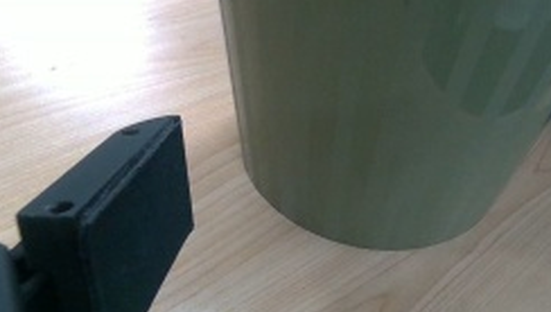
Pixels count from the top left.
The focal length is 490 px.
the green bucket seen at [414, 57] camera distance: 16 centimeters.
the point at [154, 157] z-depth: 9 centimeters.
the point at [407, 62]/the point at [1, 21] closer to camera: The point at [407, 62].
